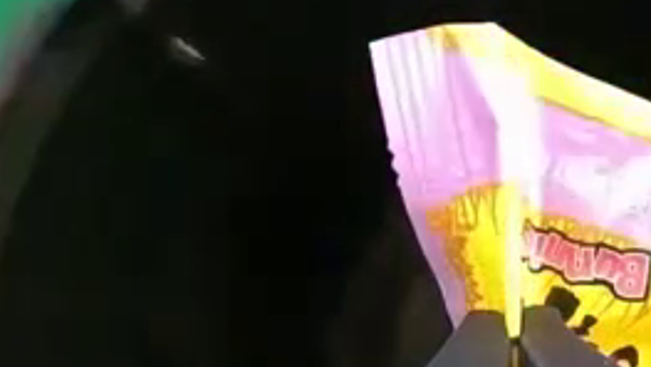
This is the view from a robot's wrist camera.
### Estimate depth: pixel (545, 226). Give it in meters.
0.111 m.

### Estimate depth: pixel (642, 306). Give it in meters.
0.111 m.

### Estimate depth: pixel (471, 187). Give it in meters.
0.108 m.

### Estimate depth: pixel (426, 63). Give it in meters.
0.112 m.

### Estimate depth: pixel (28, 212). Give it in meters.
0.116 m.

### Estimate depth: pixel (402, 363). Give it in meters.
0.206 m.

